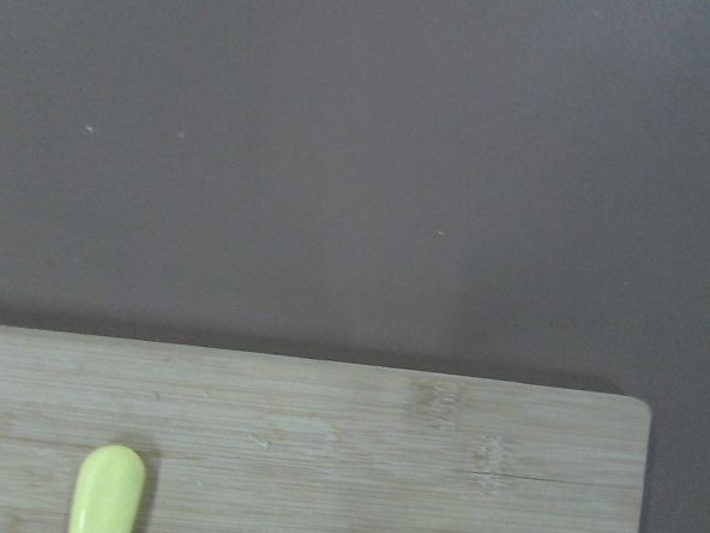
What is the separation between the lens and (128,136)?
0.228m

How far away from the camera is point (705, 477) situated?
236mm

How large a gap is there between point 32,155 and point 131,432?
0.117m

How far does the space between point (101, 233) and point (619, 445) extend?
22.3 cm

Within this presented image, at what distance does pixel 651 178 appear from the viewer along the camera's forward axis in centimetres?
23.9

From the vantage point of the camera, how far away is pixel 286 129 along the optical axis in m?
0.232

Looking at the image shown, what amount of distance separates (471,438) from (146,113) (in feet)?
0.602

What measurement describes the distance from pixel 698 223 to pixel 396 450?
163 mm

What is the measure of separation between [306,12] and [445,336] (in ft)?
0.484

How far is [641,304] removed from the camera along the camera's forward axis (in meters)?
0.237

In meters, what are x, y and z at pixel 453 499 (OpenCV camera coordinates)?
(0.038, 0.089, 0.213)

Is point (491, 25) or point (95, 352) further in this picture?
point (491, 25)

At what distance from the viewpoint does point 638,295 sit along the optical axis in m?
0.237

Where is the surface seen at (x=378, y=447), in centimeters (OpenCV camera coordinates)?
(0.9, 6.8, 21.2)

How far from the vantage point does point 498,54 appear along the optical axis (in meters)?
0.237

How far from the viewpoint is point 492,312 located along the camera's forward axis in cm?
23.4

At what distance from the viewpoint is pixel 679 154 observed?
0.787 feet

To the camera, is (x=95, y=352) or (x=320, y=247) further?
(x=320, y=247)

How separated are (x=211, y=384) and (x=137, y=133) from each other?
4.17 inches

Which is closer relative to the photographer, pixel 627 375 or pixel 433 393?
pixel 433 393

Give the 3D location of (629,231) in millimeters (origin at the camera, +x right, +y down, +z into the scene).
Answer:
(118, -15, 238)
